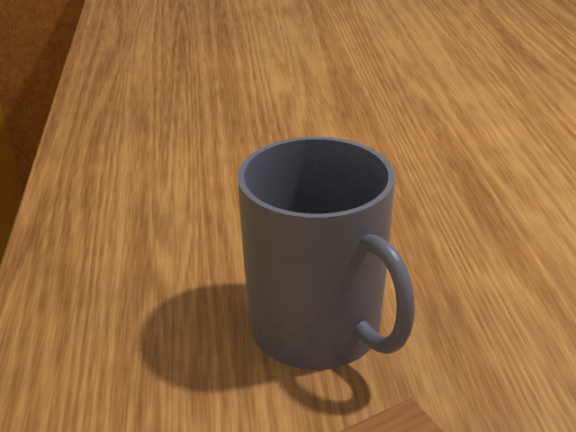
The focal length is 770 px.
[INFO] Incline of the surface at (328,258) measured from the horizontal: 89 degrees
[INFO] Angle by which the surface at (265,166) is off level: 90 degrees
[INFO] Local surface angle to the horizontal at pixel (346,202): 89 degrees
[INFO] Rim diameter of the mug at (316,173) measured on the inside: 8 cm
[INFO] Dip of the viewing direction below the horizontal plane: 34 degrees
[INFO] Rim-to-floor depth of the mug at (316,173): 11 cm
